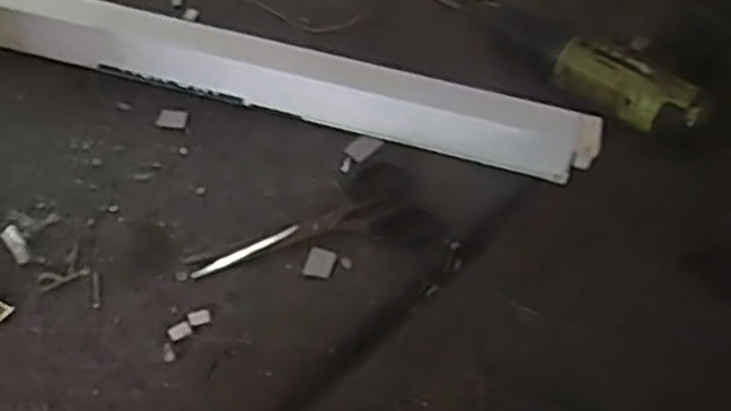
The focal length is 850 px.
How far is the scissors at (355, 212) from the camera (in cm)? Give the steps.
Opposite edges: (188, 265), (442, 225)
Physical span across the line of sight ≈ 17.3 cm
Span in pixels = sqrt((442 - 188)^2 + (265 - 225)^2) = 257 px
Distance from the camera = focal length * physical span / span in pixels = 850 * 17.3 / 257 = 57.2 cm
